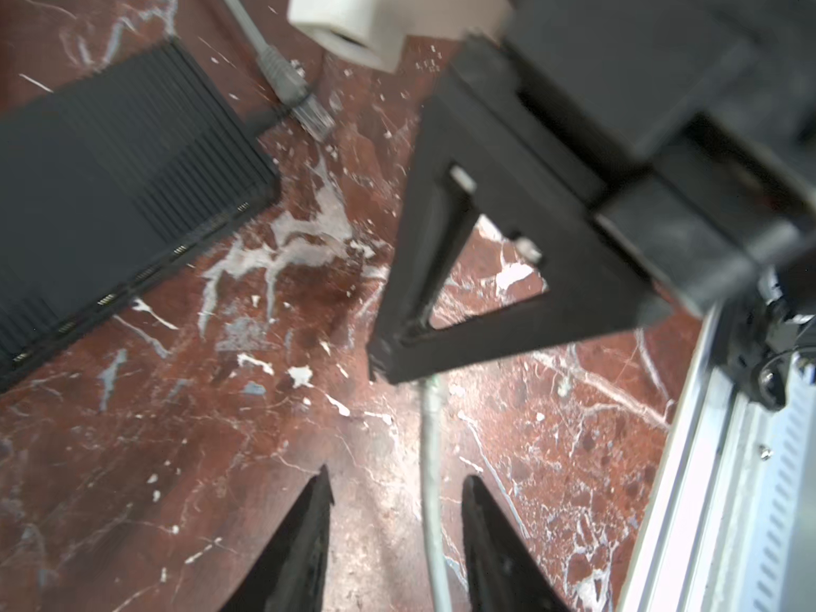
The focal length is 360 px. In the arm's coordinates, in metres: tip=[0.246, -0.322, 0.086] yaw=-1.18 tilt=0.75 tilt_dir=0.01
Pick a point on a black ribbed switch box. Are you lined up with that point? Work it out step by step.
Black ribbed switch box: at (54, 212)
Spot straight below the gripper: (337, 447)
Error right in the image: about -0.104 m
Error up in the image: about 0.082 m
Image right, in the arm's axes = (cos(yaw), sin(yaw)) = (cos(-1.18), sin(-1.18)) = (0.381, -0.925)
Image up, in the arm's axes = (-sin(yaw), cos(yaw)) = (0.925, 0.381)
Move = error right * image right + error up * image up = -0.104 * (0.381, -0.925) + 0.082 * (0.925, 0.381) = (0.036, 0.127) m
Goal = tip + move = (0.246, -0.322) + (0.036, 0.127) = (0.282, -0.195) m
Distance to move = sqrt(0.036^2 + 0.127^2) = 0.132 m
Lined up (within 0.02 m)? 0.132 >= 0.02, so no
